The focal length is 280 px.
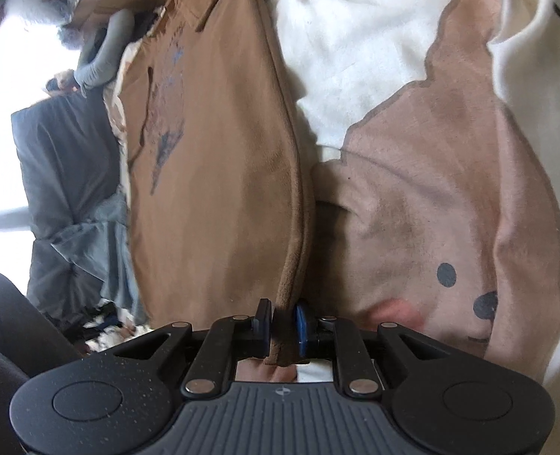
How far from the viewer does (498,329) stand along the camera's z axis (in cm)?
7.1

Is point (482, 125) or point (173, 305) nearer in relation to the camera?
point (482, 125)

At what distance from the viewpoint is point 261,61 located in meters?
0.17

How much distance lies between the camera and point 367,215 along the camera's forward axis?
0.439 ft

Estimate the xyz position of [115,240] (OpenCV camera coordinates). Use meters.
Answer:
(-0.440, 0.029, 0.647)

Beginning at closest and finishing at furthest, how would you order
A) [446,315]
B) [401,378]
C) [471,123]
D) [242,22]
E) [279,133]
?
[401,378] < [471,123] < [446,315] < [279,133] < [242,22]

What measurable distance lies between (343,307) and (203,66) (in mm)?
286

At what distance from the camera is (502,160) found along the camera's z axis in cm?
6.9

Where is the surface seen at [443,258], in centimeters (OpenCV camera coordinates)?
(7.1, 1.3, 10.4)

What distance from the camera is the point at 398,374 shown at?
2.43 inches

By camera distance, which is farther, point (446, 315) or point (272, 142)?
point (272, 142)

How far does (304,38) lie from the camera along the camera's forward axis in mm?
147

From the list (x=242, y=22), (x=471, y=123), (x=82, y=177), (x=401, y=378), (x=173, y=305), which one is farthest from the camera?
(x=82, y=177)

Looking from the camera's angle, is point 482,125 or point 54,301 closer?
point 482,125

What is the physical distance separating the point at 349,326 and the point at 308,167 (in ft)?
0.32

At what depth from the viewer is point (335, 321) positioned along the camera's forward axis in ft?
0.31

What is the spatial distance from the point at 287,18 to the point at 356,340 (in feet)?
0.67

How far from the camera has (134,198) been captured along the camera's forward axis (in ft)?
1.88

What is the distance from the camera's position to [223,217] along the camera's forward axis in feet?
0.78

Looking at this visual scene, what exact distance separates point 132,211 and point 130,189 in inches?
2.10

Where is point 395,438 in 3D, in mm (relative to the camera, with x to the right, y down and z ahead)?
(21, 39, 37)

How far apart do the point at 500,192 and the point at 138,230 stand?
2.053ft

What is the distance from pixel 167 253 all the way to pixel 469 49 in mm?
428
